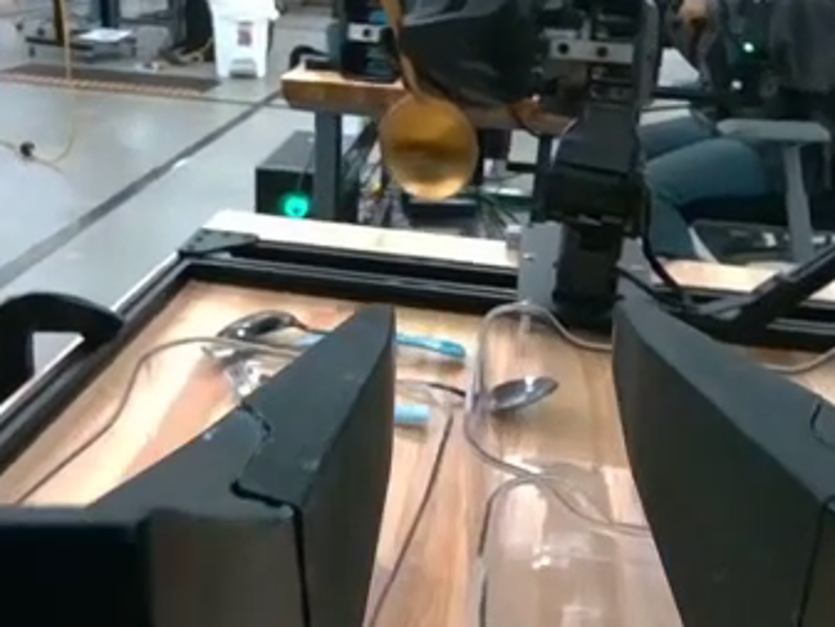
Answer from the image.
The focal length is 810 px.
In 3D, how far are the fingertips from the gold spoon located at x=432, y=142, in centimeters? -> 28.9 cm
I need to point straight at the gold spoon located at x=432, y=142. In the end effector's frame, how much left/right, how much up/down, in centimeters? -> left: 1.4 cm; down: 5.2 cm
